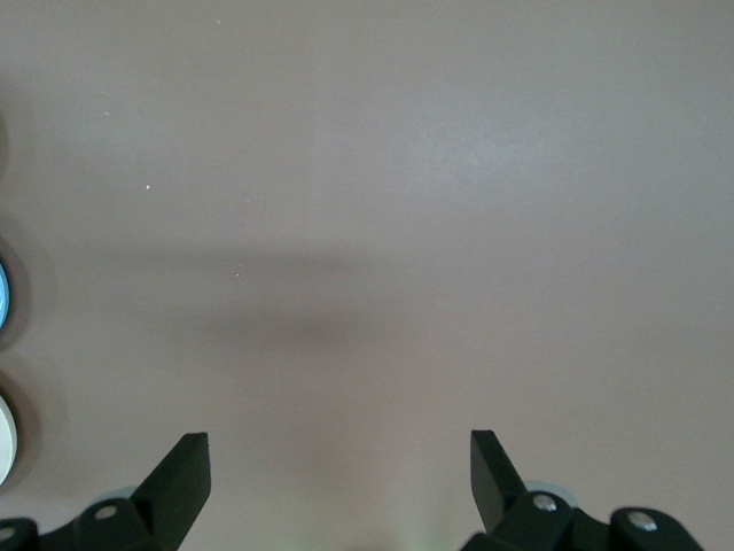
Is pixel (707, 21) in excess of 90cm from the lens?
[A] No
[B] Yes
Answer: A
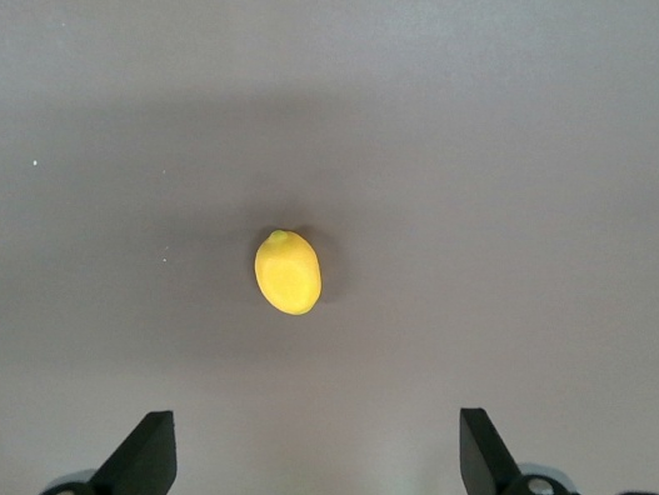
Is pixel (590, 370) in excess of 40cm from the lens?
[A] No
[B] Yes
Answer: B
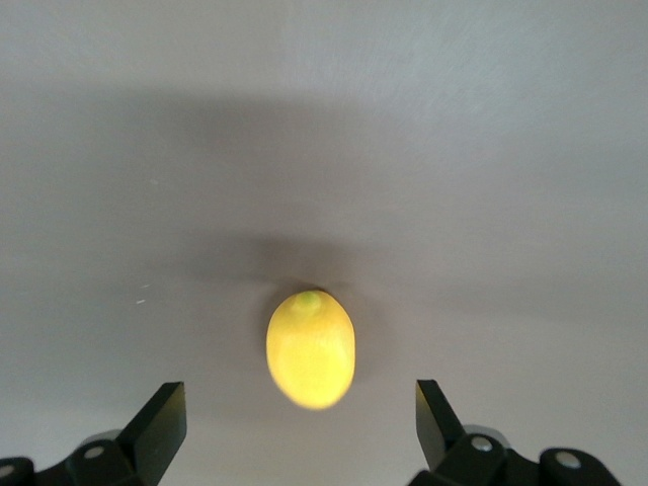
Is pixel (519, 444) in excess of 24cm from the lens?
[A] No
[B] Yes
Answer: B
